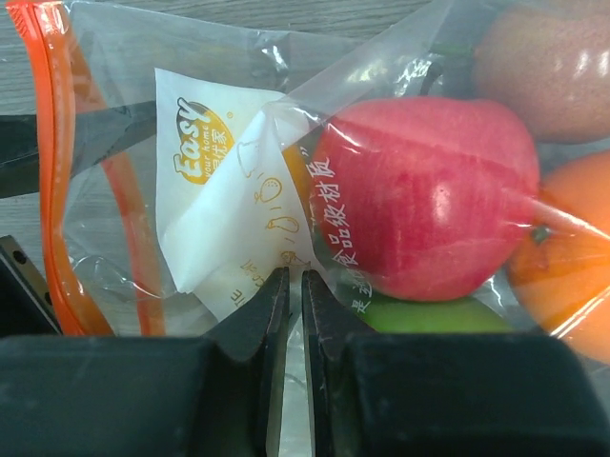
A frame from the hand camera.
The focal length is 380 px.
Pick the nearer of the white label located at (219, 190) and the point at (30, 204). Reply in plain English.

Of the white label located at (219, 190) and the point at (30, 204), the shallower in depth is the white label located at (219, 190).

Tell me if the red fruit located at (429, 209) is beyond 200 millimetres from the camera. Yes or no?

No.

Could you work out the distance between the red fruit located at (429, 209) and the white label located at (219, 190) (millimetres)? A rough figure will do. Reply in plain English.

A straight line from the red fruit located at (429, 209) to the white label located at (219, 190) would be 66 millimetres long.

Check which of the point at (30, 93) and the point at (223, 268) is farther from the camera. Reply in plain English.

Looking at the point at (30, 93) and the point at (223, 268), the one further back is the point at (30, 93).

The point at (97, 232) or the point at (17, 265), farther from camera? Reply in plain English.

In terms of distance to the camera, between the point at (97, 232) and the point at (17, 265) the larger belongs to the point at (97, 232).

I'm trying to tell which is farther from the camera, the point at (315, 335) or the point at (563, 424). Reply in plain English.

Comparing how far the point at (315, 335) and the point at (563, 424) are from the camera, the farther is the point at (315, 335).

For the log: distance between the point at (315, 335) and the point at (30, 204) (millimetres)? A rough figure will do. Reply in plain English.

Going straight from the point at (315, 335) to the point at (30, 204) covers 223 millimetres.

